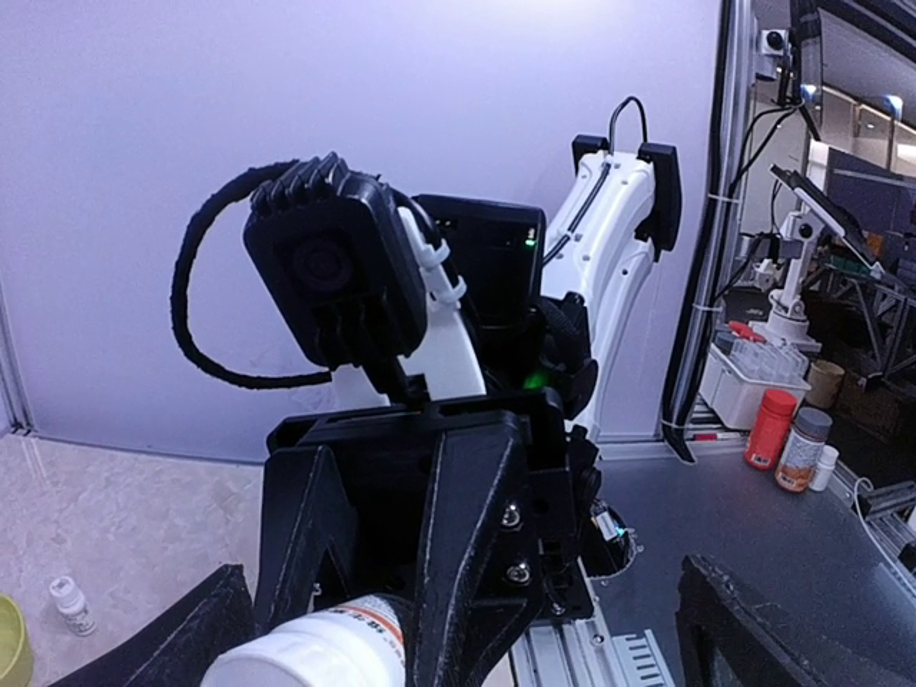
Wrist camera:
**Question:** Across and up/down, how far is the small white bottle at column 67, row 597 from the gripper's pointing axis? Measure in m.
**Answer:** 0.323 meters to the left, 0.228 meters down

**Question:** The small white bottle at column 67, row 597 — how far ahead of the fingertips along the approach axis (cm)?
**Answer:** Roughly 10.9 centimeters

